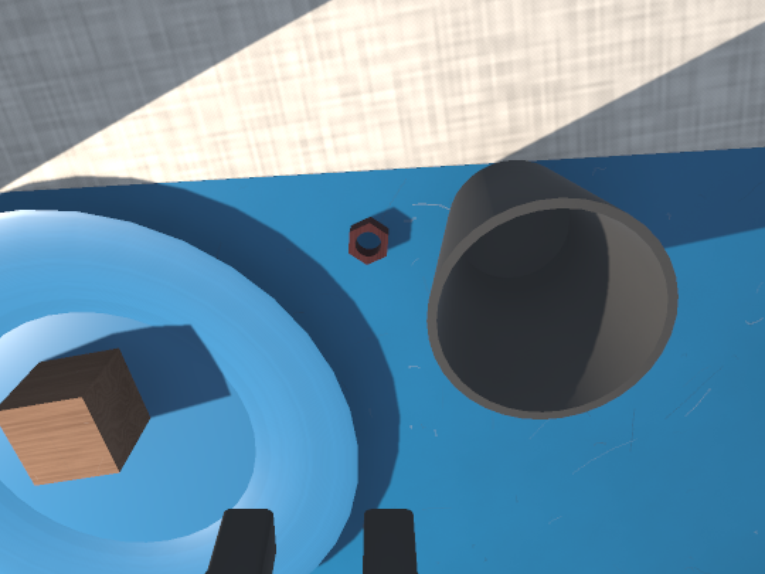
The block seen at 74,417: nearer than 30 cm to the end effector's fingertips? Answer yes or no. Yes.
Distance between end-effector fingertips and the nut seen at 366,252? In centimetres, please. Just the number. 16.7
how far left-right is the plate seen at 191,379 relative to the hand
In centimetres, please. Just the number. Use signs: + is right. -7.6
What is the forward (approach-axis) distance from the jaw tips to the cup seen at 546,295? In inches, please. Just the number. 5.8
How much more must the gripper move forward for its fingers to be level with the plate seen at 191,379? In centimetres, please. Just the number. 17.2
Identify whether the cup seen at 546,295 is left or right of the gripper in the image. right
